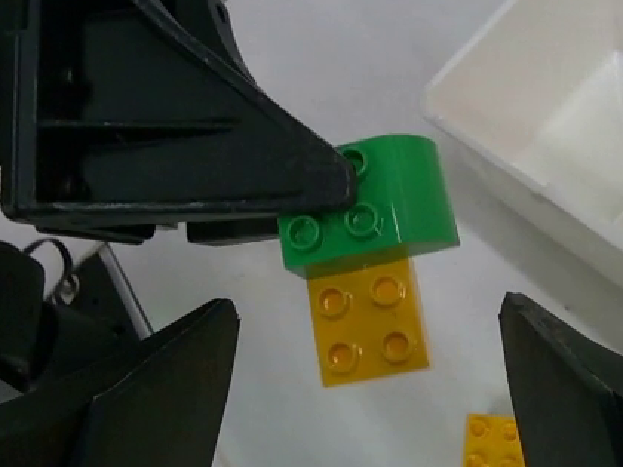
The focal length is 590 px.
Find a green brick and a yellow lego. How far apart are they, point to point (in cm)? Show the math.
Green brick: pixel (401, 215), depth ≈ 15.4 cm
Yellow lego: pixel (367, 322), depth ≈ 16.5 cm
Offset in the image plane ≈ 3.1 cm
Depth offset = 16.5 - 15.4 = 1.1 cm
Distance = sqrt(offset in the image plane^2 + depth offset^2) = sqrt(3.1^2 + 1.1^2) = 3.3 cm
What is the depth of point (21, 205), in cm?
14.4
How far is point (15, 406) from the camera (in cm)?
8.3
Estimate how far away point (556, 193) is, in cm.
24.0
